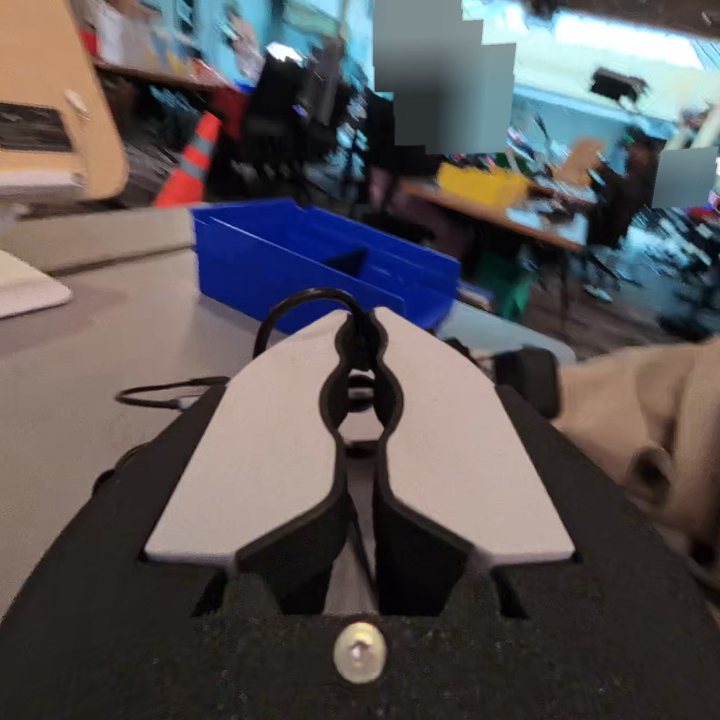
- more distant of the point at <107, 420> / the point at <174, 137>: The point at <174, 137>
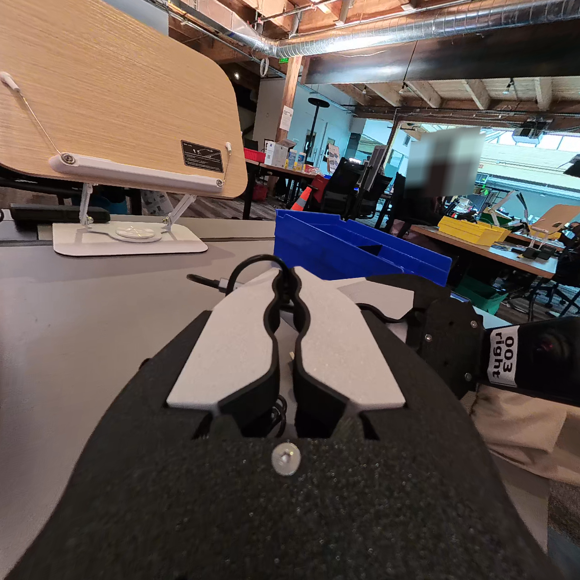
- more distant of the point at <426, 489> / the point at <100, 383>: The point at <100, 383>
